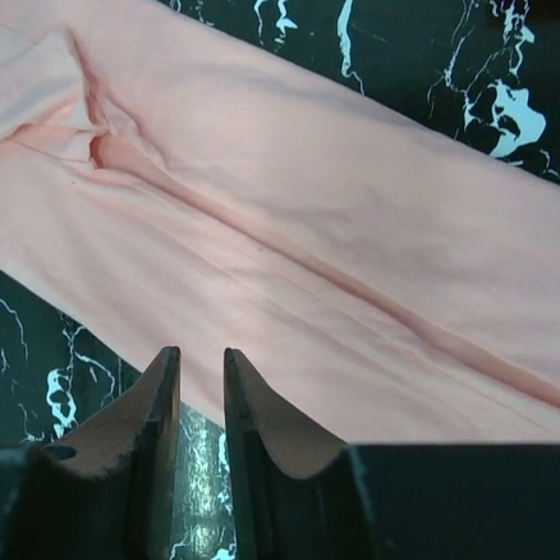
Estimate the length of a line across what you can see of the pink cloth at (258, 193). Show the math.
Physical size ≈ 19.6 cm
Edge pixels: (184, 353), (313, 75)
Size in the image = √((313 - 184)² + (353 - 75)²) = 306 px
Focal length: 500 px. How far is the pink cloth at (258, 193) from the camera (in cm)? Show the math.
Depth = focal length × physical size / size in the image = 500 × 19.6 / 306 = 32.0 cm
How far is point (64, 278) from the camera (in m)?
0.369
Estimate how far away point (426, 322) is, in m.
0.289
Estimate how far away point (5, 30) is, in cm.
38.7
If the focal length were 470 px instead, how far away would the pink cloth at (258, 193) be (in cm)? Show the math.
Depth = focal length × physical size / size in the image = 470 × 19.6 / 306 = 30.1 cm
